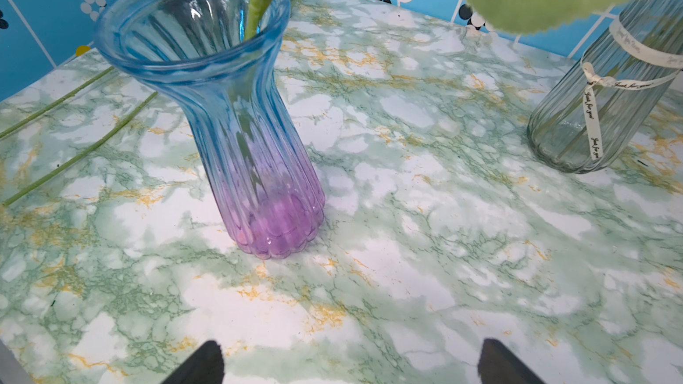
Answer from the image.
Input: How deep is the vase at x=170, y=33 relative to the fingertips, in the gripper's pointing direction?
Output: Approximately 14.6 cm.
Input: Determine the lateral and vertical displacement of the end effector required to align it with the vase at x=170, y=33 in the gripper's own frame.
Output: It's 11.2 cm to the left and 8.7 cm up.
